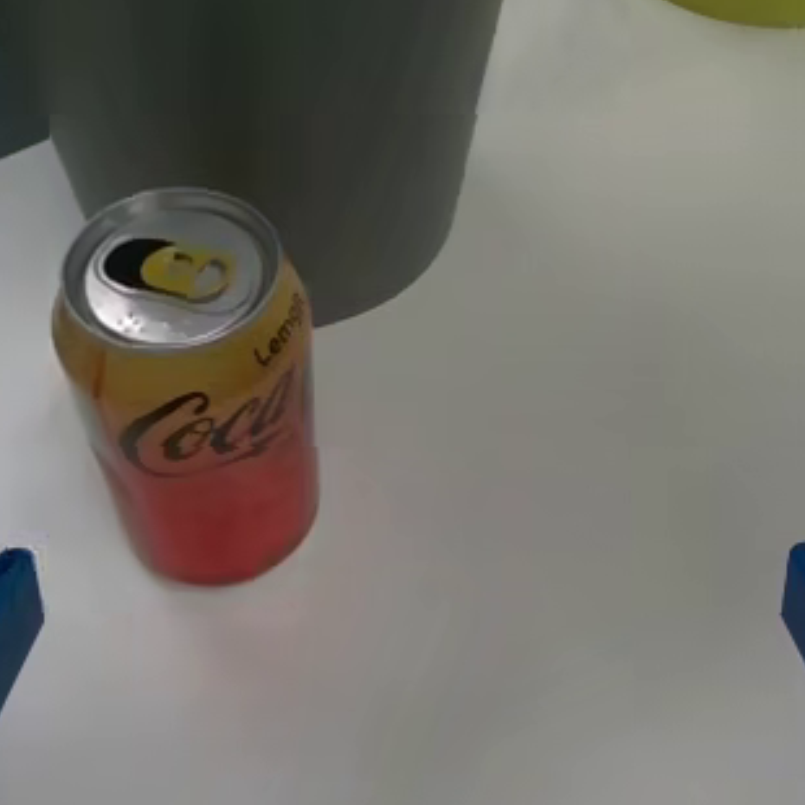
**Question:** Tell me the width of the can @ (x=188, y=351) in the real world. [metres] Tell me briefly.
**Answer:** It's about 0.060 meters across.

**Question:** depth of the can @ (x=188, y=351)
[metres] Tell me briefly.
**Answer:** 0.240 meters.

